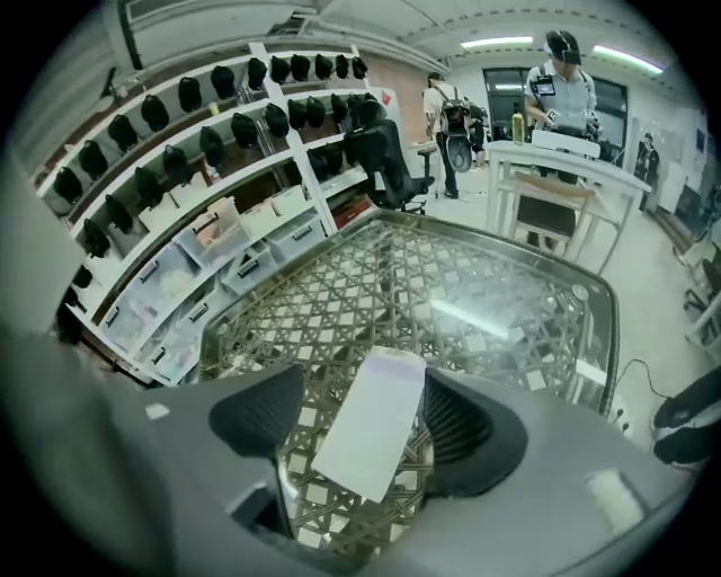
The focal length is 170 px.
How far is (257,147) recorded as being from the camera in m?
1.225

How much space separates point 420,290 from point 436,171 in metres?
2.838

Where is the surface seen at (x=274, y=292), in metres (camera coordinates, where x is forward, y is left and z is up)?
(0.384, 0.218, -0.016)

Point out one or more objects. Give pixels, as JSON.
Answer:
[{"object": "white slip", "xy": [371, 434]}]

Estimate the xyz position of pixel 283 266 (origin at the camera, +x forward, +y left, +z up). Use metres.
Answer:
(0.430, 0.217, 0.052)

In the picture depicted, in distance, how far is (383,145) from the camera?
39.82 inches

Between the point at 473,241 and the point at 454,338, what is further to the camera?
the point at 473,241

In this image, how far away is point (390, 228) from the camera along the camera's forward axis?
441 mm

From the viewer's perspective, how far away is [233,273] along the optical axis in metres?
1.044

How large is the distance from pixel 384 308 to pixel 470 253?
0.200m

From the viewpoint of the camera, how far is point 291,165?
1.469 meters

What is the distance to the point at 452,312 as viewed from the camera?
0.220 meters

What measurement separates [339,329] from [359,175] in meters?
1.716

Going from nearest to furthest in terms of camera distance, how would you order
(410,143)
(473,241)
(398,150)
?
(473,241), (398,150), (410,143)

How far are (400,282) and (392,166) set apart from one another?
1259 millimetres

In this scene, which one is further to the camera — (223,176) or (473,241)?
(223,176)

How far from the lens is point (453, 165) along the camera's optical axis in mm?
1645

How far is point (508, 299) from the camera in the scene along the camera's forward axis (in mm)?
203
